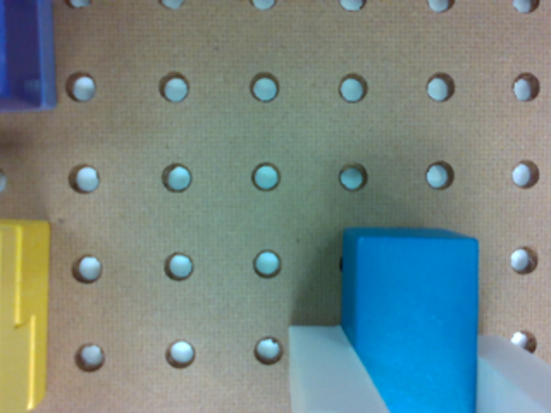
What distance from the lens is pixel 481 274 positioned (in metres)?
0.16

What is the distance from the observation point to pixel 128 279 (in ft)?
0.49

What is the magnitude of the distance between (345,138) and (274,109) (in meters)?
0.02

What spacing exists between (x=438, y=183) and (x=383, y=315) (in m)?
0.05

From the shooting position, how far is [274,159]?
0.15 m

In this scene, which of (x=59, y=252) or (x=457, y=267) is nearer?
(x=457, y=267)

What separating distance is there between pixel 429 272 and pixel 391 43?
6.7 centimetres

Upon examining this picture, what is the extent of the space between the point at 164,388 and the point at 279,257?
1.96 inches

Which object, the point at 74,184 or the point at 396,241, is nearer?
the point at 396,241

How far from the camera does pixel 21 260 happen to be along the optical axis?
130 mm

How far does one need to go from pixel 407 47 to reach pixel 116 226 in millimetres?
97

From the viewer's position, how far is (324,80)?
0.496 feet

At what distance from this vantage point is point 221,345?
15.3 centimetres

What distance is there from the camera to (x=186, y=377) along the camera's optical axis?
152 millimetres

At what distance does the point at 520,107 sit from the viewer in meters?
0.15

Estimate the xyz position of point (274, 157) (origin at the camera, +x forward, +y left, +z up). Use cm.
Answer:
(15.1, 0.1, 1.4)

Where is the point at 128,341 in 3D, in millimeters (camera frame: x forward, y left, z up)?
(151, 42, -39)

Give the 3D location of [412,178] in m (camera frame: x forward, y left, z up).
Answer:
(0.154, -0.039, 0.008)

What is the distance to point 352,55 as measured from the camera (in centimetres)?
15.1

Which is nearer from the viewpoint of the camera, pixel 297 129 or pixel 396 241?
pixel 396 241

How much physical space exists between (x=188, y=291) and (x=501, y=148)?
10.0cm
